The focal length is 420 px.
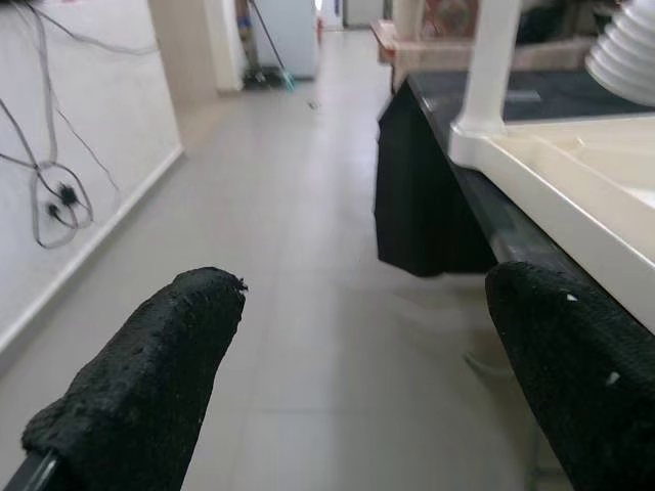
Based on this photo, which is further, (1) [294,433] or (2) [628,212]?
(1) [294,433]

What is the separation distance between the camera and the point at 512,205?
0.357m

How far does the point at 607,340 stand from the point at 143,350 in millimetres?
72

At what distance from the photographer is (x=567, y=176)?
13.25 inches

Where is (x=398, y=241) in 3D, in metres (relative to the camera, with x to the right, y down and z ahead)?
(0.154, -0.011, 0.938)

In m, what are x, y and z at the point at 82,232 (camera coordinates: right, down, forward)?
(-0.862, -0.049, 1.439)

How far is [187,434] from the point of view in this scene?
0.073 meters

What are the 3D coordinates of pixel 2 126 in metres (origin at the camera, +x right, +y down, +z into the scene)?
(-0.874, -0.322, 1.102)

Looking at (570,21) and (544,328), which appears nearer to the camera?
(544,328)

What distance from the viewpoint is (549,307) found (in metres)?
0.078

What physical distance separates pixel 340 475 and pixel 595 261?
77.5 cm

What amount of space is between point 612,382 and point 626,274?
212 millimetres

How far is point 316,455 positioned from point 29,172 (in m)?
1.117

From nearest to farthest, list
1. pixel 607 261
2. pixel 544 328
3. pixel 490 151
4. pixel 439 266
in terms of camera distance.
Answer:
1. pixel 544 328
2. pixel 607 261
3. pixel 490 151
4. pixel 439 266

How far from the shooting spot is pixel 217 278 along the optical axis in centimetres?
9.2

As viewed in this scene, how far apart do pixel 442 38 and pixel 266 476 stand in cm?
113.8

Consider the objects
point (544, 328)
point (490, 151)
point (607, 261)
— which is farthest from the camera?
point (490, 151)

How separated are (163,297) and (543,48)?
121.7cm

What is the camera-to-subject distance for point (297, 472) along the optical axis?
2.854 ft

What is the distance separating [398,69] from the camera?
3.587 feet

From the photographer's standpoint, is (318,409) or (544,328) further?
(318,409)

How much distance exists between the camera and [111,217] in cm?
160.9

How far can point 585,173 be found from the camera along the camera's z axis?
31.6cm
